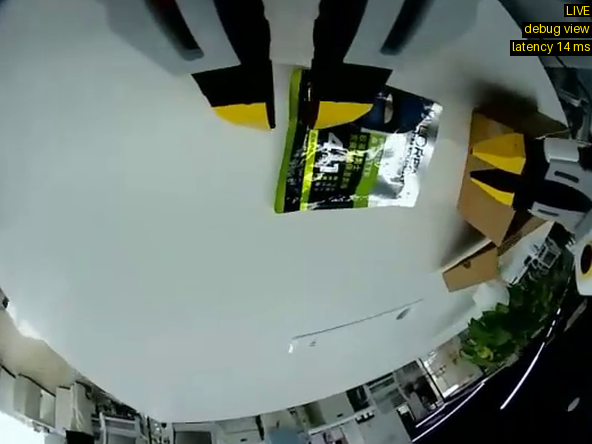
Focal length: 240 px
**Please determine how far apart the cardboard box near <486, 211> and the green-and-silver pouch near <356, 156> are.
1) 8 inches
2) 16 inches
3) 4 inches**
1

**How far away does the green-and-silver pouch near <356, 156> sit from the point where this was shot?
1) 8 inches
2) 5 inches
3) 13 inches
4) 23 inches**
1

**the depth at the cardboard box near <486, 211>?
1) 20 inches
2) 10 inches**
2

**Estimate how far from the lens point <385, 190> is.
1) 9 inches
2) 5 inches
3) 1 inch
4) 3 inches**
1

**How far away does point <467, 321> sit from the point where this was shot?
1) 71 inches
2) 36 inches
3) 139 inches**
2

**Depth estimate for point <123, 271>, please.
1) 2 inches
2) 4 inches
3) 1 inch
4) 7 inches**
4

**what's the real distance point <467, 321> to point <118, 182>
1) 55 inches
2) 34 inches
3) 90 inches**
1

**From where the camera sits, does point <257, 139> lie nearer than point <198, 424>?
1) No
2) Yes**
2

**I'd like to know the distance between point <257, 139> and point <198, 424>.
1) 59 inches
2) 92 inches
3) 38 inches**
2

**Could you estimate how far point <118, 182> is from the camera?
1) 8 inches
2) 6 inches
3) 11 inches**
2

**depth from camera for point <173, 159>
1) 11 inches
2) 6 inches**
2

